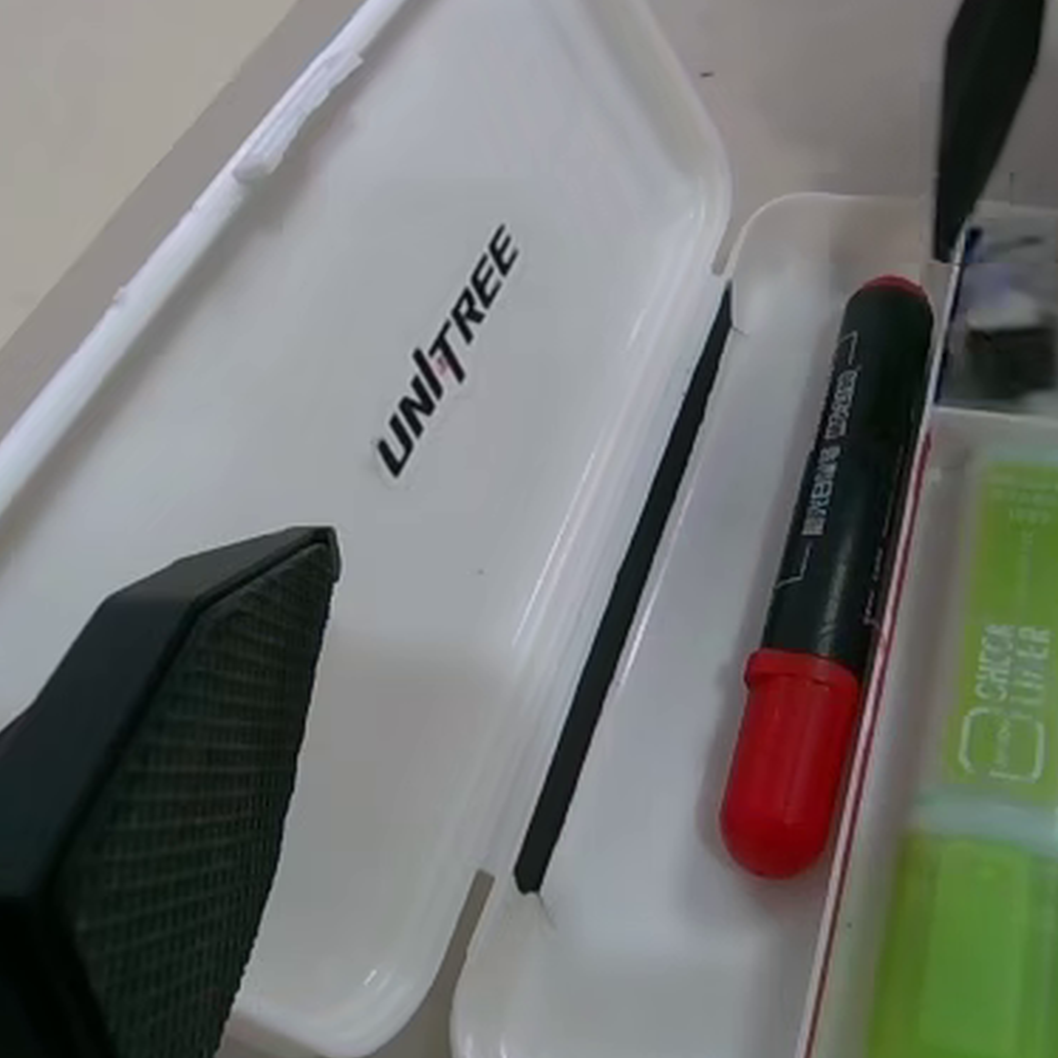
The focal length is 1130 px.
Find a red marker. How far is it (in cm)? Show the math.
Pixel: (835, 533)
Edges: (780, 567), (880, 587)
Apparent span = sqrt((880 - 780)^2 + (587 - 567)^2) = 102 px
Actual span: about 1.8 cm
Distance from the camera = focal length * actual span / apparent span = 1130 * 1.8 / 102 = 19.9 cm
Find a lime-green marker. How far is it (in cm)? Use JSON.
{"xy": [1005, 872], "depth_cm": 16.0}
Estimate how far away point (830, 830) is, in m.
0.178
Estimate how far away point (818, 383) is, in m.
0.237
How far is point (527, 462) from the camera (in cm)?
20.2
